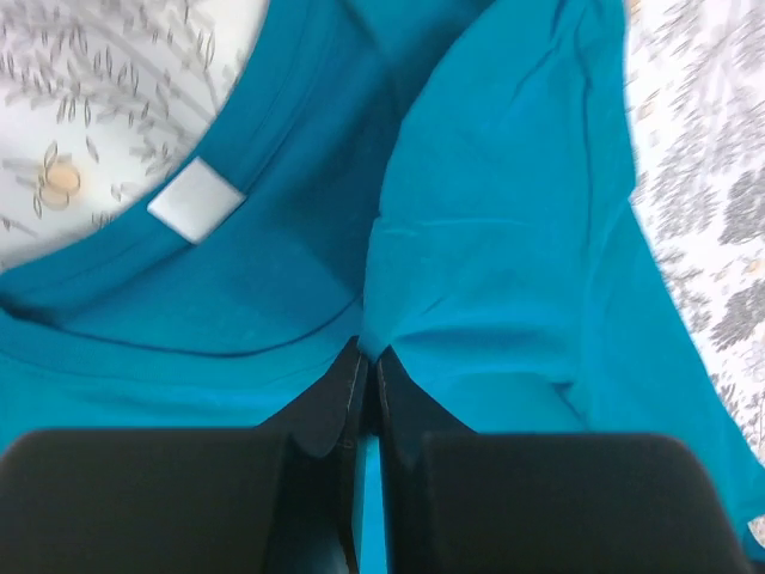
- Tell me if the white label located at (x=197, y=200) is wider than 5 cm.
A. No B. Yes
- A. No
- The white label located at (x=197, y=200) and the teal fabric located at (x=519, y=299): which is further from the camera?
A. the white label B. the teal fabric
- B. the teal fabric
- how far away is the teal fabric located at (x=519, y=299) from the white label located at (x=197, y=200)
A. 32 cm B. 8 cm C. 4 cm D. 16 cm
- D. 16 cm
